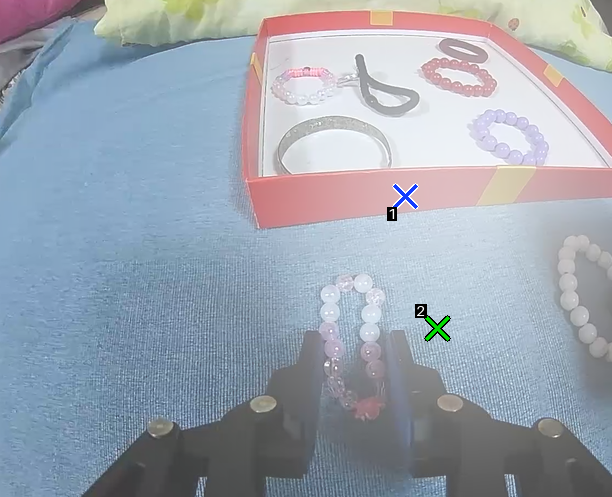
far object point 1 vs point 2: Point 1.
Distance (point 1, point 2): 62 millimeters.
